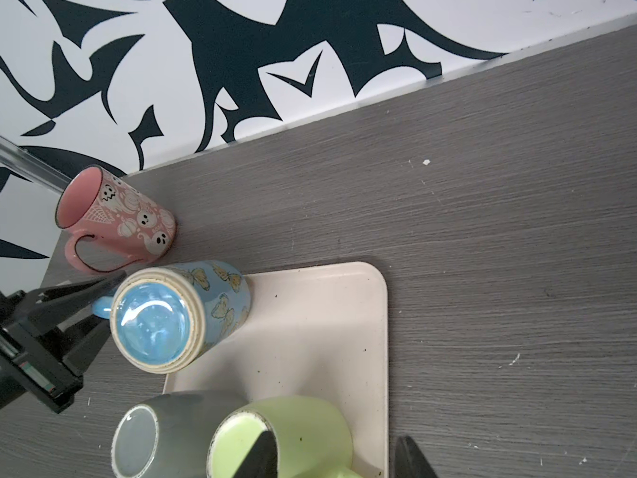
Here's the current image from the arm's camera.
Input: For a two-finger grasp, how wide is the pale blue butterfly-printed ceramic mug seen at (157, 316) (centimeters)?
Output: about 8.2 cm
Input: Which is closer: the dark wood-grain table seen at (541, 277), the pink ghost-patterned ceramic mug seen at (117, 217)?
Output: the dark wood-grain table
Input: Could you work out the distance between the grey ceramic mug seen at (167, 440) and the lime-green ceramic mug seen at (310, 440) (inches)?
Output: about 4.6 in
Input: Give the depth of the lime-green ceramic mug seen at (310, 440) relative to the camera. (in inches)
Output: about 9.1 in
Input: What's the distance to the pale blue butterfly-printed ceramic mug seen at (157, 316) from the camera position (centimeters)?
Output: about 26.9 cm
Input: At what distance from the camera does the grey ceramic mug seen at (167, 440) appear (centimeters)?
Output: about 25.1 cm
